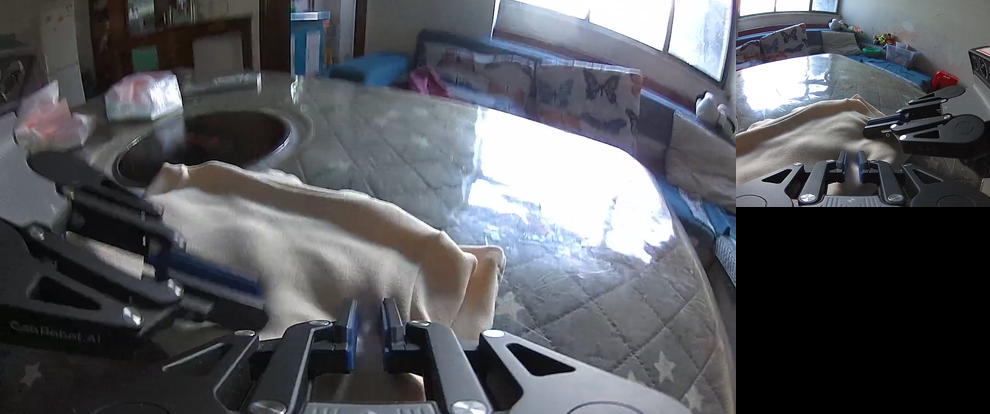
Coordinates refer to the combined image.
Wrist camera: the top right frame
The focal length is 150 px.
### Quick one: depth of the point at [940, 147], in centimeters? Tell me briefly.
From the lens, the point at [940, 147] is about 10cm away.

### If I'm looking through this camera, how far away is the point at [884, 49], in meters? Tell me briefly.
In this image, the depth of the point at [884, 49] is roughly 2.13m.

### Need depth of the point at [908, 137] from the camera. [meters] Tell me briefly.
Looking through the camera, the point at [908, 137] is about 0.13m away.

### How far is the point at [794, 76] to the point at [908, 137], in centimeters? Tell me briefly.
The vector from the point at [794, 76] to the point at [908, 137] has a length of 37cm.

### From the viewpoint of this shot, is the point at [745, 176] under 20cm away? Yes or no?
Yes

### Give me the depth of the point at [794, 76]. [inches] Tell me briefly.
The point at [794, 76] is at a depth of 16in.

